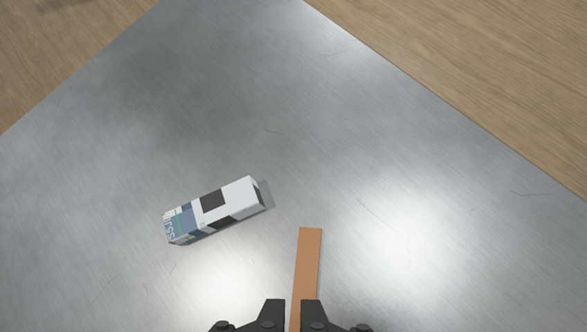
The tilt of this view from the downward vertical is 23 degrees.
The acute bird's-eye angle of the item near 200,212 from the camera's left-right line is 21 degrees.
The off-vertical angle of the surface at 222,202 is 90 degrees.
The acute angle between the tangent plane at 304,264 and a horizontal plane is 0 degrees.
